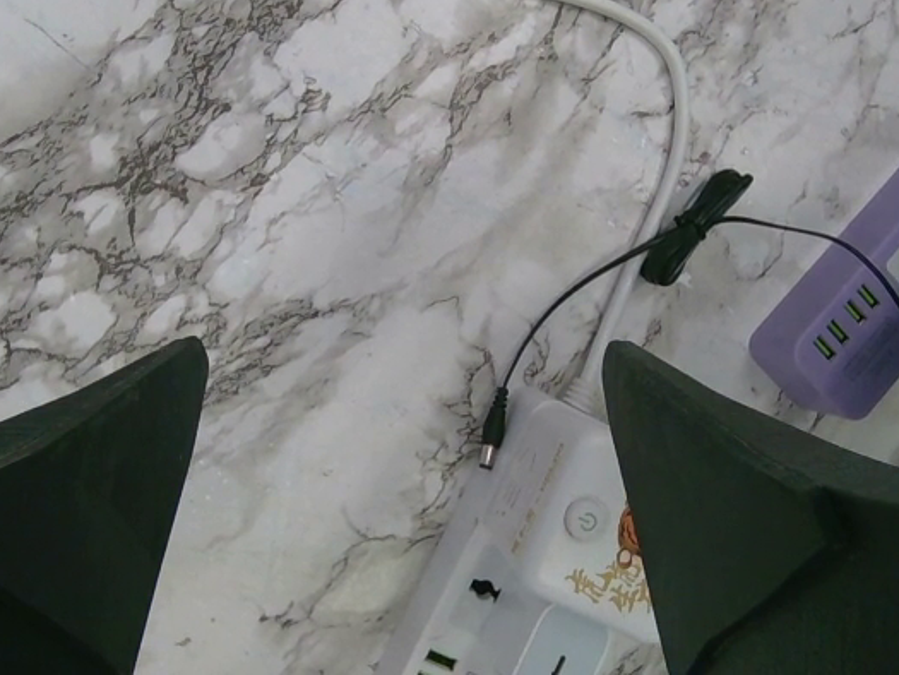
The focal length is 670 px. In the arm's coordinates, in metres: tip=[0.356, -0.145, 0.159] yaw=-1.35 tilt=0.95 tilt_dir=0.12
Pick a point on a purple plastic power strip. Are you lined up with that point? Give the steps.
Purple plastic power strip: pixel (833, 376)
Where the gripper would land if it went straight down: (372, 337)
Error right in the image: about 0.199 m
Error up in the image: about -0.018 m
Image right, in the arm's axes = (cos(yaw), sin(yaw)) = (cos(-1.35), sin(-1.35)) = (0.219, -0.976)
Image up, in the arm's axes = (-sin(yaw), cos(yaw)) = (0.976, 0.219)
Move = error right * image right + error up * image up = 0.199 * (0.219, -0.976) + (-0.018) * (0.976, 0.219) = (0.026, -0.198) m
Target = tip + move = (0.356, -0.145) + (0.026, -0.198) = (0.382, -0.343) m
Length of the move = sqrt(0.026^2 + (-0.198)^2) = 0.200 m
Lined up (within 0.02 m)? 0.200 >= 0.02, so no
